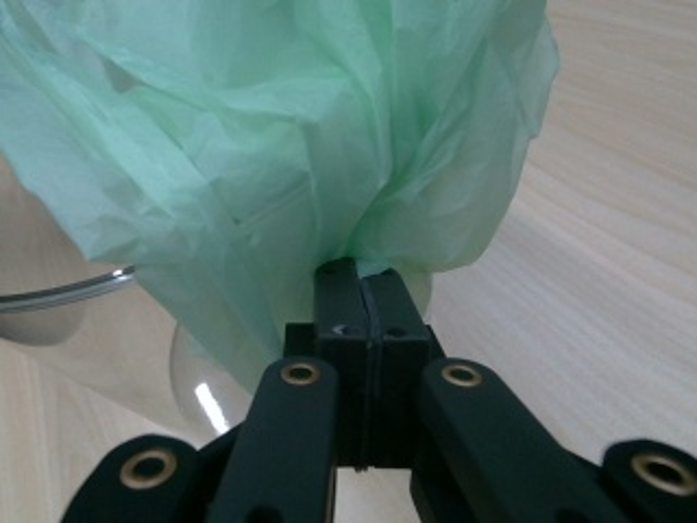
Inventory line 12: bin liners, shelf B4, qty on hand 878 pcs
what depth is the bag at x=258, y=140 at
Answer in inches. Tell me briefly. Maybe 3.4 inches.
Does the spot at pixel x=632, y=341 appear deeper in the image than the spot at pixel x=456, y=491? yes
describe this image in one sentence A black two-jaw gripper pinches a thin, crinkled pale green plastic bag above a light wood-grain surface, with a clear, shiny-rimmed object partly visible on the left.
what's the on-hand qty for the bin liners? There are 878 pcs of bin liners on hand.
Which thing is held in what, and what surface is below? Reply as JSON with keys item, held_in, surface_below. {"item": "green plastic bag", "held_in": "black gripper jaws", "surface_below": "light wood-grain surface"}
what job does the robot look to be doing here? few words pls handling a thin plastic bag
